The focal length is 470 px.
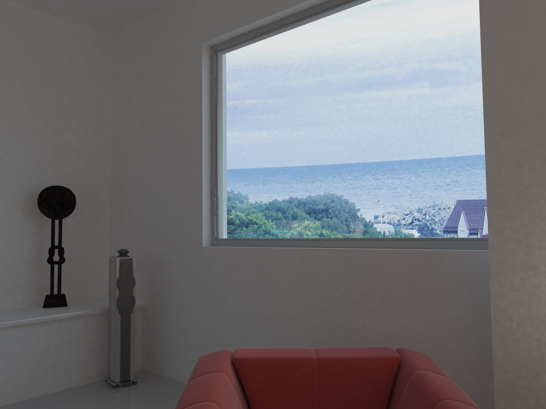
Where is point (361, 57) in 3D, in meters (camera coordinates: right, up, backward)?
(0.62, 1.02, -3.28)

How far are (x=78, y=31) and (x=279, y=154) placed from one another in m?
2.76

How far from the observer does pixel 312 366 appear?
2166 mm

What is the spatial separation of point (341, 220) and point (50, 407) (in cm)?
263

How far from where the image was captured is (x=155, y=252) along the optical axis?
14.8ft

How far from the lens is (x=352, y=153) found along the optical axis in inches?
130

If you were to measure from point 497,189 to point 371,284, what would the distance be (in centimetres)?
101

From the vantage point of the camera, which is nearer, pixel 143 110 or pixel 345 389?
pixel 345 389

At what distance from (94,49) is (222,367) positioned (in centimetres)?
413

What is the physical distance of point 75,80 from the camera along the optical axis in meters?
4.86

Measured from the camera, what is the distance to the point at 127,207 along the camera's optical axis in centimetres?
486

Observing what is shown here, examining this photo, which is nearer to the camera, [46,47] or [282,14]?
[282,14]

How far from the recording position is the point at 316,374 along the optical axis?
215 centimetres

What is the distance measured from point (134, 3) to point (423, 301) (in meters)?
3.72

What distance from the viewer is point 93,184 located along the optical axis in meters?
4.95

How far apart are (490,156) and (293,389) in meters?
1.50

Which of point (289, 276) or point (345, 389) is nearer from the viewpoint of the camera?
point (345, 389)

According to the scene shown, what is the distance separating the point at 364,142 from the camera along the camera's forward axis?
324 cm

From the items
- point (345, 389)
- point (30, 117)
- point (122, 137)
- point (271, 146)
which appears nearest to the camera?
point (345, 389)

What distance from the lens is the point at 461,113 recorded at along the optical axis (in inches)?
111

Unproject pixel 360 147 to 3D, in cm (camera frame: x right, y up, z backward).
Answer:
(60, 39, -326)

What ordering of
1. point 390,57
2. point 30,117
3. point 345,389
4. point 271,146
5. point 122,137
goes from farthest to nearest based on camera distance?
1. point 122,137
2. point 30,117
3. point 271,146
4. point 390,57
5. point 345,389

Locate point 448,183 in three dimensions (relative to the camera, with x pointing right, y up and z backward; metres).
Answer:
(1.06, 0.13, -2.86)
